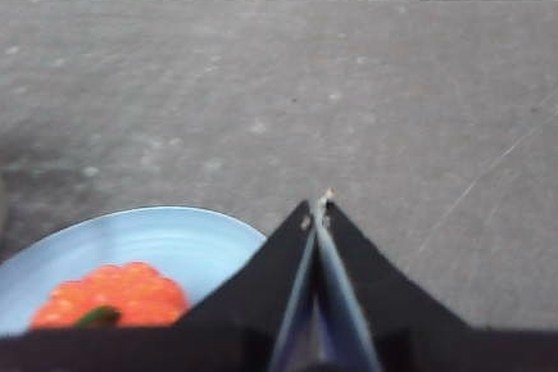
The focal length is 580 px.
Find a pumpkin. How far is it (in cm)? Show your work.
Pixel: (108, 299)
Opposite edges: (48, 296), (184, 292)
Size in pixels = √((184 - 48)² + (296 - 292)²) = 136 px
Actual size ≈ 6.7 cm
Distance = focal length × actual size / size in pixels = 580 × 6.7 / 136 = 28.6 cm
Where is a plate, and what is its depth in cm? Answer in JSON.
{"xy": [172, 240], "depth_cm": 39.1}
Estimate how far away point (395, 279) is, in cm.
9.2
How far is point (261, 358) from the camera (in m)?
0.07
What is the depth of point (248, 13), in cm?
76.2
